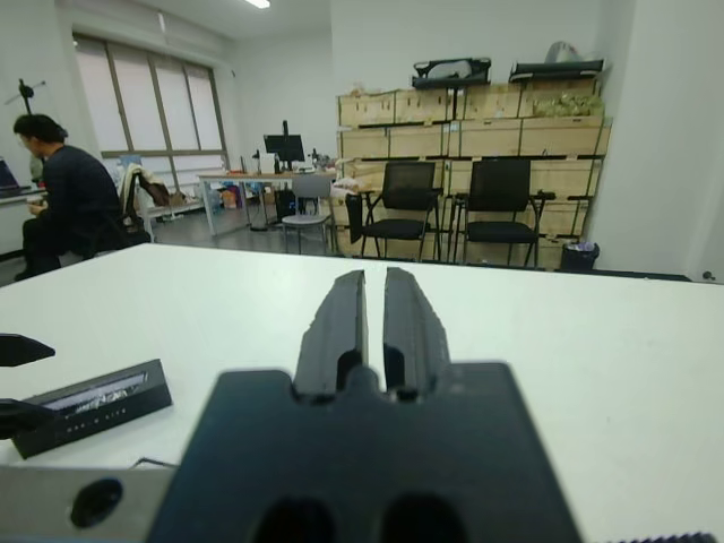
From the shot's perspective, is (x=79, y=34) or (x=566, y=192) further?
(x=79, y=34)

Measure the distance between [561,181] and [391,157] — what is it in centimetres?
145.5

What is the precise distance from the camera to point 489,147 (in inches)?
110.86

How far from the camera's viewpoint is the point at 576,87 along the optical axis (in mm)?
2667

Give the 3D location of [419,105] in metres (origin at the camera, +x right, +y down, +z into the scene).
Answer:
(0.400, -1.624, 2.949)

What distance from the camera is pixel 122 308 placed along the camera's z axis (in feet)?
1.796

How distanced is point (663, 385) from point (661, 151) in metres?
2.660

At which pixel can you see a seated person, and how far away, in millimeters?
[62,198], 1771 millimeters

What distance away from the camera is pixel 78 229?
185.2cm

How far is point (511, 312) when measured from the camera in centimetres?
50.5

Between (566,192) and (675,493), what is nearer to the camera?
(675,493)

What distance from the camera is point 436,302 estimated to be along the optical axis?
1.792ft

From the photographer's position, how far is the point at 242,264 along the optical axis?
76.1cm

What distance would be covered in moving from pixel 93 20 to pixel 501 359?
5076 mm

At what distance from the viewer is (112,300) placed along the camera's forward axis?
575 mm

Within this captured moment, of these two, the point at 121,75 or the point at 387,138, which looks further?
the point at 121,75

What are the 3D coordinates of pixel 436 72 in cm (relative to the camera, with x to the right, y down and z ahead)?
(54.0, -188.1, 289.5)

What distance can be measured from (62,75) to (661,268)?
547.7cm
